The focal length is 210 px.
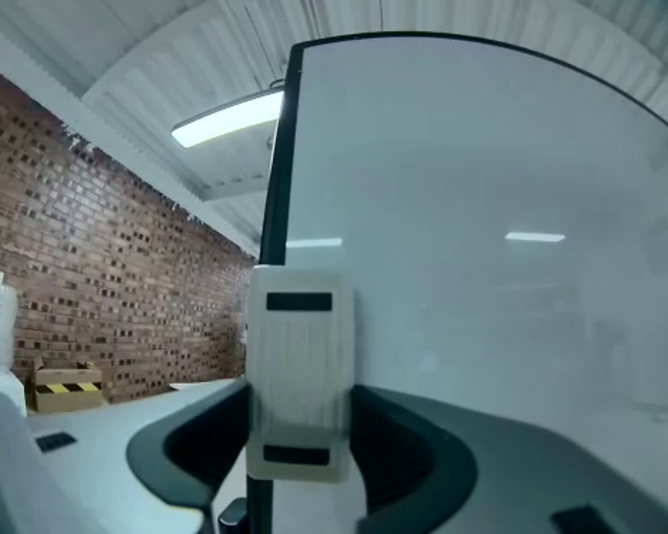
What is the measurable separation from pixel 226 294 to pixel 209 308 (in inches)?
16.61

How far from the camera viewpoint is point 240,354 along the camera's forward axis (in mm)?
2971

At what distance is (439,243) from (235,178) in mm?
2654

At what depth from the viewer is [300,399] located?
0.286 ft

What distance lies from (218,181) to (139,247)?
4.153ft

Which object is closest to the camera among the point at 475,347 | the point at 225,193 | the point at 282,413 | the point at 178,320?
the point at 282,413

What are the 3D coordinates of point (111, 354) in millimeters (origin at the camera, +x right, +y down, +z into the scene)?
(-1675, 680, 1047)

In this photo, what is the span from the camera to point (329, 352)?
90mm

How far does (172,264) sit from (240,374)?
2068 mm

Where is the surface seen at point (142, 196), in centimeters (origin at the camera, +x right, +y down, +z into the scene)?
(-168.3, -65.3, 141.9)

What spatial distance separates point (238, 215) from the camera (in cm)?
310.2

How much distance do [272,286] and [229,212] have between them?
3329 mm

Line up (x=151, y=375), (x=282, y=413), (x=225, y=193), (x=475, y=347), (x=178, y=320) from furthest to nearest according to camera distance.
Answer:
(x=225, y=193)
(x=178, y=320)
(x=151, y=375)
(x=475, y=347)
(x=282, y=413)

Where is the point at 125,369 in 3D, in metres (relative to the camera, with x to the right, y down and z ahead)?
(-1.658, 0.850, 1.146)

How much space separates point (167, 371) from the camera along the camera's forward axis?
1575mm

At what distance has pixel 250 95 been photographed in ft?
3.211

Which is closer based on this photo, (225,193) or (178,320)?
(178,320)

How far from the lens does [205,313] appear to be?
2.252 meters

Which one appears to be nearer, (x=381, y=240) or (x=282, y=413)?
(x=282, y=413)

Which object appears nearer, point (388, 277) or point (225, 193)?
point (388, 277)

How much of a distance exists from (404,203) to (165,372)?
241.5 centimetres

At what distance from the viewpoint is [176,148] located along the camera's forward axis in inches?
65.32

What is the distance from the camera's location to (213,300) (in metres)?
2.432
